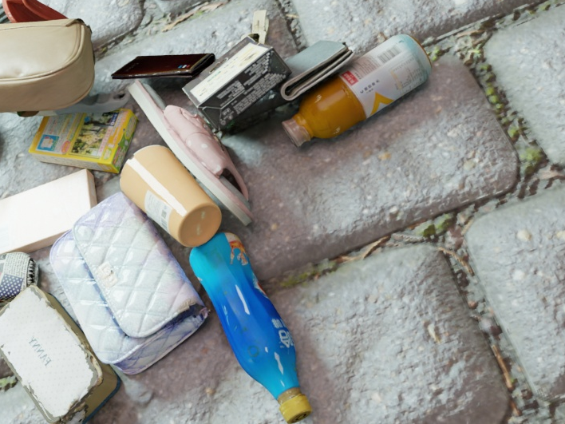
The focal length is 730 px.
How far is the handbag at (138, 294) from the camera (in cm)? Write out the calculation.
Edges: (80, 217), (167, 354)
Real size ~ 19.4 cm
Size in pixels = sqrt((167 - 80)**2 + (354 - 217)**2) = 162 px
Depth = focal length * real size / size in pixels = 730 * 19.4 / 162 = 87.4 cm
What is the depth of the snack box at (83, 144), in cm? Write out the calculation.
Edges: (37, 129), (131, 143)
Real size ~ 13.3 cm
Size in pixels = sqrt((131 - 37)**2 + (143 - 129)**2) = 95 px
Depth = focal length * real size / size in pixels = 730 * 13.3 / 95 = 102.2 cm
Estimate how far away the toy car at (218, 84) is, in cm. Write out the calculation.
Edges: (229, 60), (214, 130)
Real size ~ 9.6 cm
Size in pixels = sqrt((229 - 214)**2 + (130 - 60)**2) = 72 px
Depth = focal length * real size / size in pixels = 730 * 9.6 / 72 = 97.3 cm
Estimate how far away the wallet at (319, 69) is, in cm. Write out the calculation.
Edges: (280, 95), (351, 48)
Real size ~ 10.6 cm
Size in pixels = sqrt((351 - 280)**2 + (95 - 48)**2) = 85 px
Depth = focal length * real size / size in pixels = 730 * 10.6 / 85 = 91.0 cm
